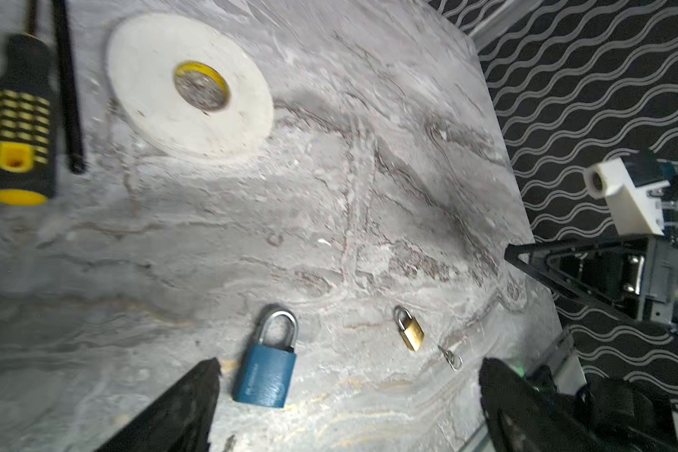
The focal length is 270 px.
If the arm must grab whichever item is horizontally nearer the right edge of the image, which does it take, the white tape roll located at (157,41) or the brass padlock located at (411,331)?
The brass padlock
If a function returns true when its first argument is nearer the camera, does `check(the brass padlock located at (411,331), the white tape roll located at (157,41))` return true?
No
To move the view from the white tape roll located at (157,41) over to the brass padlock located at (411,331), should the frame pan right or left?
Right
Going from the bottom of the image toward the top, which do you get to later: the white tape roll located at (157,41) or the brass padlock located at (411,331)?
The white tape roll
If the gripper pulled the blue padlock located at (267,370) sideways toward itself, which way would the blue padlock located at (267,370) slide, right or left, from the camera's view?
Right
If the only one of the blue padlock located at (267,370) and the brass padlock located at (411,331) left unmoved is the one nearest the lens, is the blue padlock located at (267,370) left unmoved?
Yes
